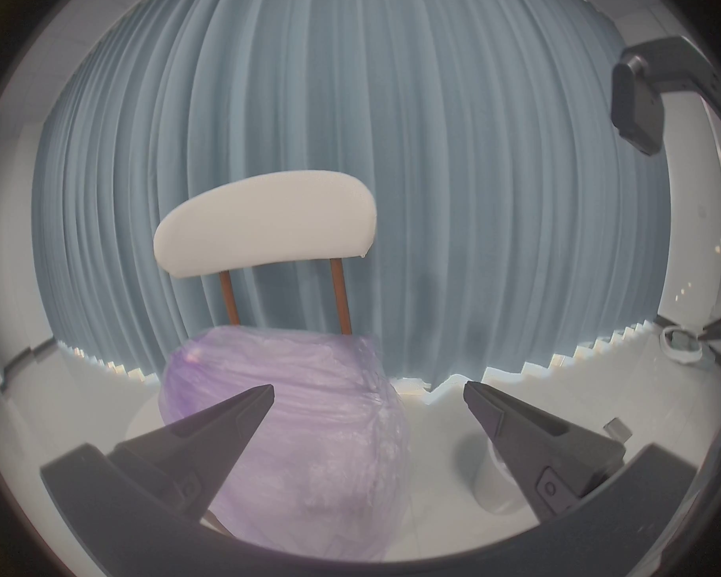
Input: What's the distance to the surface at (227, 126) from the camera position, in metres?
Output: 0.500m
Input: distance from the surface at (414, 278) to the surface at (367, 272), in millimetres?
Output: 184mm
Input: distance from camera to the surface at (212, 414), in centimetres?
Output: 5.3cm
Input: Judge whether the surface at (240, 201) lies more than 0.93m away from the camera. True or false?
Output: false
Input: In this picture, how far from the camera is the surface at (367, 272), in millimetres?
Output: 621mm
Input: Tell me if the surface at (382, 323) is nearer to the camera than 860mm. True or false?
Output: true
